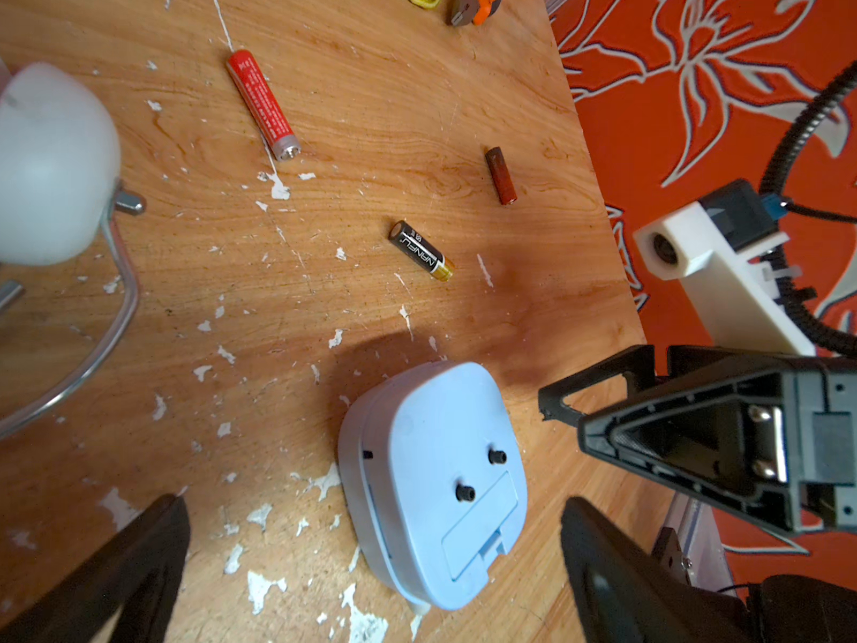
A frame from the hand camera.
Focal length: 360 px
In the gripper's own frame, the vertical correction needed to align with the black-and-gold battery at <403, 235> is 0.028 m up.
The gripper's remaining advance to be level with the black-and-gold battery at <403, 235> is 0.151 m.
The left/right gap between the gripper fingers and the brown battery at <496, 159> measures 0.103 m right.
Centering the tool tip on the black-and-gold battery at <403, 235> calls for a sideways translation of 0.012 m right.
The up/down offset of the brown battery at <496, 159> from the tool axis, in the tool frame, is 0.055 m up.
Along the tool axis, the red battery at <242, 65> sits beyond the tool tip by 0.139 m.
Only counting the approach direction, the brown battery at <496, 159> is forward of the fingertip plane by 0.287 m.
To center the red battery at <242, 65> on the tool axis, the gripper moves 0.066 m left and 0.108 m up.
